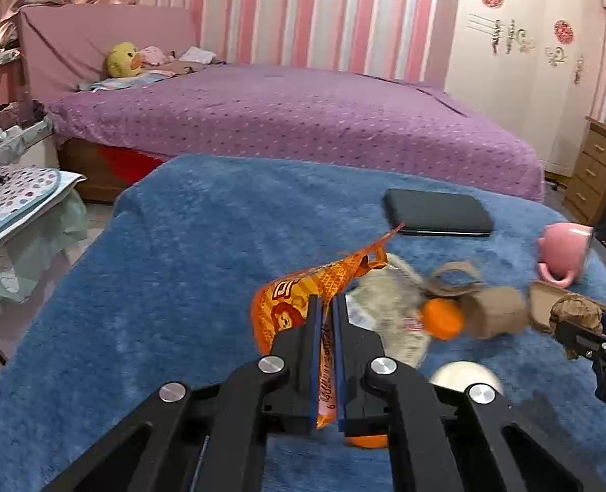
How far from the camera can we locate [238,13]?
7.434 ft

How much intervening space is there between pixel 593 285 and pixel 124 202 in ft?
2.129

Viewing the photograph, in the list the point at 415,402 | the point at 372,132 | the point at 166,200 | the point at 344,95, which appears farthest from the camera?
the point at 344,95

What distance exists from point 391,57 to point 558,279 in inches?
108.55

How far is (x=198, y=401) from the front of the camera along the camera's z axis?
70 mm

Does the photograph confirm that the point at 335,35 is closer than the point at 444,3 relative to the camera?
No

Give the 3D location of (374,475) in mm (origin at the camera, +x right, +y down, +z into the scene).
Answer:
(40, 141, 152)

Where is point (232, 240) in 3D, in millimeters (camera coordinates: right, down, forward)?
(-74, -6, 330)

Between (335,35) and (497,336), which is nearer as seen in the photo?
(497,336)

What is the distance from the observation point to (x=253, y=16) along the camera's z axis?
2.286 metres

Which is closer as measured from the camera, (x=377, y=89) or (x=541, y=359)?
(x=541, y=359)

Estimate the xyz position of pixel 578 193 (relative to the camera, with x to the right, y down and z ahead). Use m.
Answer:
(2.009, -0.350, 1.641)

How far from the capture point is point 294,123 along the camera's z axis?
94.9cm

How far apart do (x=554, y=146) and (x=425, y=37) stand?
1.536 m

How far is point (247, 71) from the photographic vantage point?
1.834 m

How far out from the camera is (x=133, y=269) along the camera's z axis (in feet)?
0.912

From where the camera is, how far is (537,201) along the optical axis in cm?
95.9

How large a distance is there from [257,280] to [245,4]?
2966mm

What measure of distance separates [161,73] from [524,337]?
79.93 inches

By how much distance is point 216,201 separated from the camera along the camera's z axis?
1.256 feet

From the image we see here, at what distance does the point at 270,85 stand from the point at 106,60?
3.447 ft

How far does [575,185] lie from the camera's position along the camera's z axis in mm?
1681

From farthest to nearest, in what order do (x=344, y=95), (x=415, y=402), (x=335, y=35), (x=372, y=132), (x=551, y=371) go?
(x=335, y=35) → (x=344, y=95) → (x=372, y=132) → (x=551, y=371) → (x=415, y=402)
